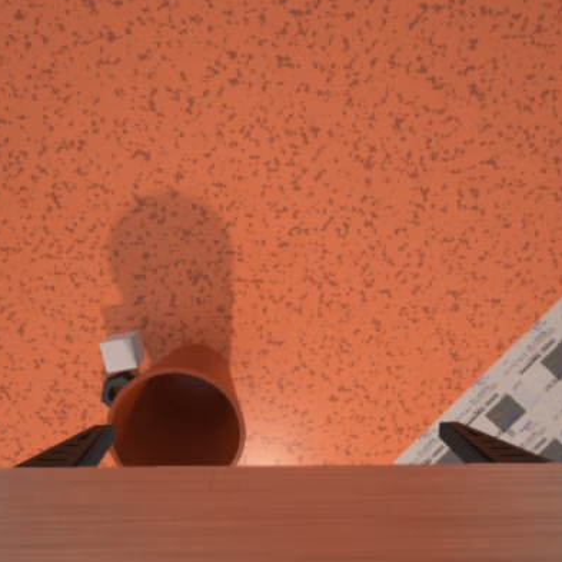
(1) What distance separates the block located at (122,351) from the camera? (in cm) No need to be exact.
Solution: 26 cm
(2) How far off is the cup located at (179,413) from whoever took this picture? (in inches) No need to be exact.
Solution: 11 in
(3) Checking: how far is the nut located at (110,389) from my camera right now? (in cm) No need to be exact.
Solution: 28 cm
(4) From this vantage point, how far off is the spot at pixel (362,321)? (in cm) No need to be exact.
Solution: 30 cm
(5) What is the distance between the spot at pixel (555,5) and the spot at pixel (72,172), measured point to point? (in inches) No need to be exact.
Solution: 13 in
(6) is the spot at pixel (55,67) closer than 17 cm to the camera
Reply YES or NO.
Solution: NO
